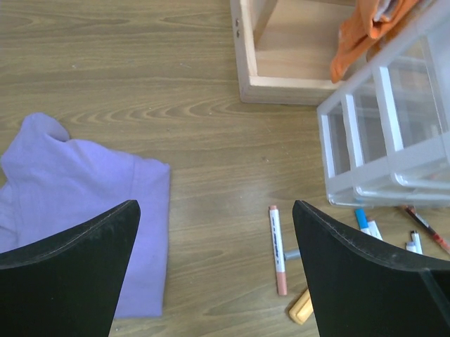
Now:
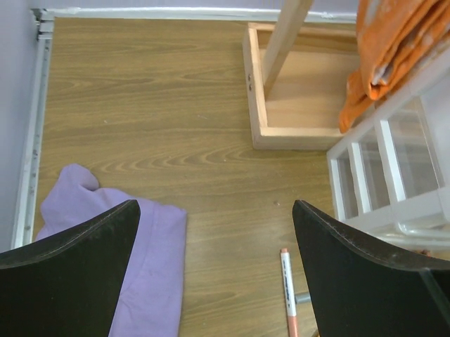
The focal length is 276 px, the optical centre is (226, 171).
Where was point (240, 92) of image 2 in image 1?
[226, 40]
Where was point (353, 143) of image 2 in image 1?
[347, 95]
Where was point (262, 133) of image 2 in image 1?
[252, 83]
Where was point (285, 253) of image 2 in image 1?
[274, 210]
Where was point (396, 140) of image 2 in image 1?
[395, 87]
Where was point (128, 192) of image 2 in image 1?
[104, 144]
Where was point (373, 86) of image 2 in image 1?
[374, 22]
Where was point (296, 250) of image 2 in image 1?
[285, 207]
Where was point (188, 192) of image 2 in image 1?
[170, 146]
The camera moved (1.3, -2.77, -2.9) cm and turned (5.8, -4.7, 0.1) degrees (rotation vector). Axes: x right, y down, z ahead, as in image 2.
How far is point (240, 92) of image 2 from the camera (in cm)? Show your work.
Match in image 1: (226, 40)
Lens distortion: small
Corrected for the turn = (226, 40) rotated by (-5.8, 4.7, -0.1) degrees = (248, 72)
Parallax in y = 72 - 92 = -20 px
Pixels from centre = 72 - 171 = -99 px
Depth = (focal length * move down - pixels from centre * move ahead) / parallax = (276 * (-2.77) - (-99) * (-2.9)) / (-20) = (-764.52 - 287.1) / (-20) = -1051.62 / (-20) = 52.6 cm
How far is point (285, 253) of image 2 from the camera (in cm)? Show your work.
Match in image 1: (274, 210)
Lens distortion: small
Corrected for the turn = (274, 210) rotated by (-5.8, 4.7, -0.1) degrees = (299, 240)
Parallax in x = 299 - 285 = 14 px
Pixels from centre = 299 - 226 = 73 px
Depth = (focal length * move right - pixels from centre * move ahead) / parallax = (276 * 1.3 - 73 * (-2.9)) / 14 = (358.8 - (-211.7)) / 14 = 570.5 / 14 = 40.8 cm
